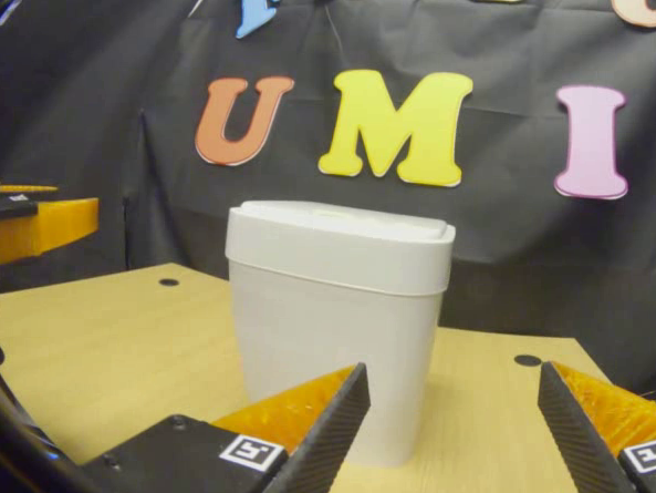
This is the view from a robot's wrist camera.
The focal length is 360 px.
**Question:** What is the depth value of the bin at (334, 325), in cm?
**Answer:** 28.3 centimetres.

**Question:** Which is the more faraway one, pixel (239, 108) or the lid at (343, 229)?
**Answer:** Pixel (239, 108).

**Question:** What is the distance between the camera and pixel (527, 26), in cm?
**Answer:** 61.5 centimetres.

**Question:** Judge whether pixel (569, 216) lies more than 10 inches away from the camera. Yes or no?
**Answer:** Yes.

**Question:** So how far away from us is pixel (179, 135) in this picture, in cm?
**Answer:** 103.5 centimetres.

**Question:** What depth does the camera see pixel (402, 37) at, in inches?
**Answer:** 29.9 inches.

